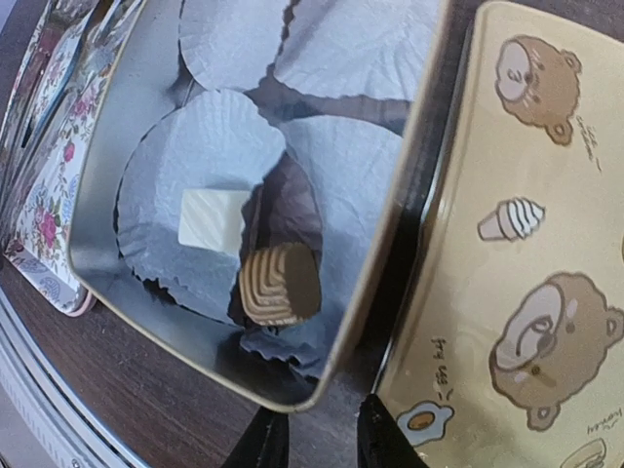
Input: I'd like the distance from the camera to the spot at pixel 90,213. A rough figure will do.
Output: About 12cm
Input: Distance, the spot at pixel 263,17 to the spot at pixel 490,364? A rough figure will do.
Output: About 17cm
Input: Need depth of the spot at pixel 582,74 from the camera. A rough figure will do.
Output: About 9cm
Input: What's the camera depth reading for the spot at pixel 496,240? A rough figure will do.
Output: About 10cm
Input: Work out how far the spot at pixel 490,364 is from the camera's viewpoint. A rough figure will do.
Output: About 10cm
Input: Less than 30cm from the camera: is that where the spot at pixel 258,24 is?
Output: Yes
